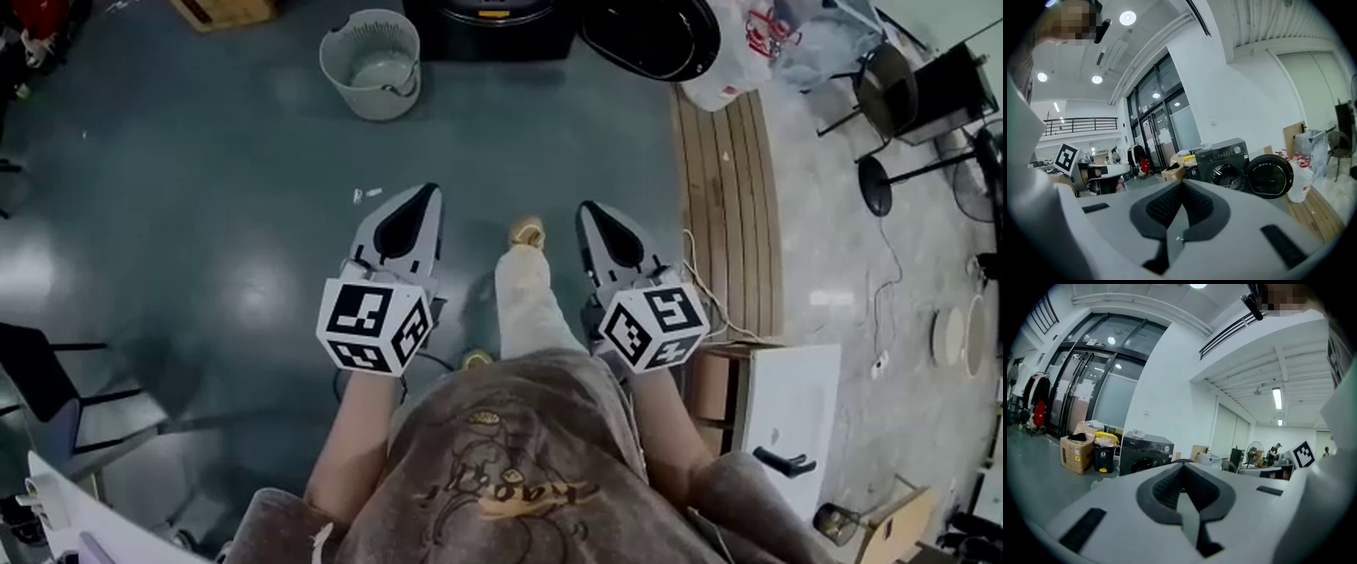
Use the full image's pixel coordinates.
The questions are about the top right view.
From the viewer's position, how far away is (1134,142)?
403.6 centimetres

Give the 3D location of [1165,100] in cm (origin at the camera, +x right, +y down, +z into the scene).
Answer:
(-52.4, -131.3, 260.9)

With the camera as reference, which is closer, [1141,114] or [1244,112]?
[1244,112]

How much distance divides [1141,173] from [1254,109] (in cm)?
403.4

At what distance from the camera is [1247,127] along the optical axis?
1.291 meters

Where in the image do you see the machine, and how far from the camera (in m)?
[1223, 162], 0.818 m

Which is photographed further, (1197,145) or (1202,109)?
(1197,145)

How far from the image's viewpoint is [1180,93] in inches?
93.67

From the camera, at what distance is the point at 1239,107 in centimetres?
132.5

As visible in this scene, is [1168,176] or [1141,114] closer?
[1168,176]

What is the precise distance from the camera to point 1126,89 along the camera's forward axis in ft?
11.984

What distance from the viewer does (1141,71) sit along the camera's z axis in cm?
291.6

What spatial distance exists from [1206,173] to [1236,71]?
6.534ft

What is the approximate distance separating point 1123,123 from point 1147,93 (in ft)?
7.286

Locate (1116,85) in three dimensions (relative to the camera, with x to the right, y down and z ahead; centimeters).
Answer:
(-371.1, -304.7, 344.1)

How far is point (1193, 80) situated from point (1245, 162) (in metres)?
1.991

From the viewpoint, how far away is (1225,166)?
1249 mm

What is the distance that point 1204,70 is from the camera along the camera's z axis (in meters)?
1.547
